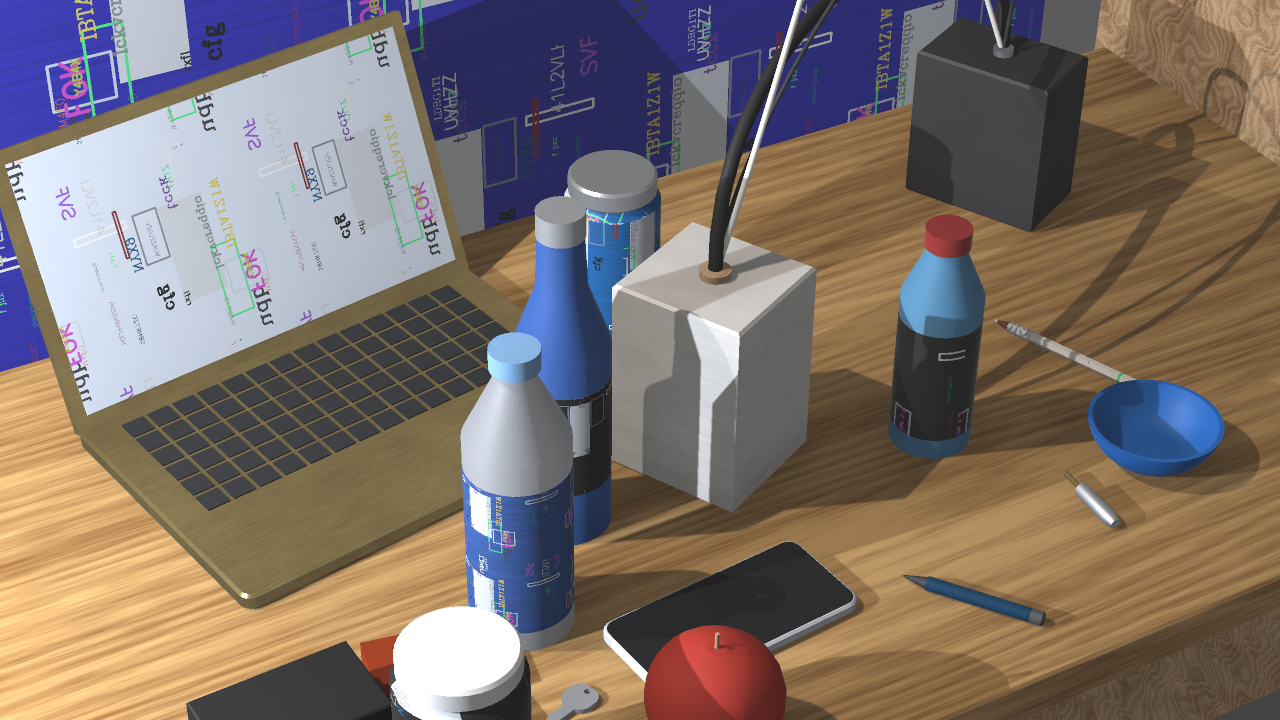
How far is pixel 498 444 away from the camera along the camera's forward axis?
135.1 centimetres

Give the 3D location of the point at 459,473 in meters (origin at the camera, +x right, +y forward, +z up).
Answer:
(-0.116, 1.551, -0.073)

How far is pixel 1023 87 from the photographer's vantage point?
1743 millimetres

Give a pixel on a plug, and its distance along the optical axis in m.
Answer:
[1094,502], 1.538 m

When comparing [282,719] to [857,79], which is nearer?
[282,719]

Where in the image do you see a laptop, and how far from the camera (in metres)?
[263,305], 1.648 metres

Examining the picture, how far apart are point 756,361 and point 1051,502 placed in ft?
0.729

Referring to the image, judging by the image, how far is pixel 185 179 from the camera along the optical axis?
63.09 inches

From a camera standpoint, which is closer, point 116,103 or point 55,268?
point 55,268

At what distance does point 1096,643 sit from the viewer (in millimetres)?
1445

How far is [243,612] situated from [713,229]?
14.59 inches

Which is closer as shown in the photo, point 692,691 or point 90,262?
point 692,691

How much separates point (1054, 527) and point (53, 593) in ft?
2.052

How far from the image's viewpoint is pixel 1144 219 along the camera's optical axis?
5.980 feet

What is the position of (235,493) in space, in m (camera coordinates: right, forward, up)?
(-0.257, 1.532, -0.085)

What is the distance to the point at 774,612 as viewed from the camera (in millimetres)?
1453

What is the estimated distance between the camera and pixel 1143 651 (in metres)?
1.461

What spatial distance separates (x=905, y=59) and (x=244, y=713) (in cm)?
99.8

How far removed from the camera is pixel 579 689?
4.609 ft
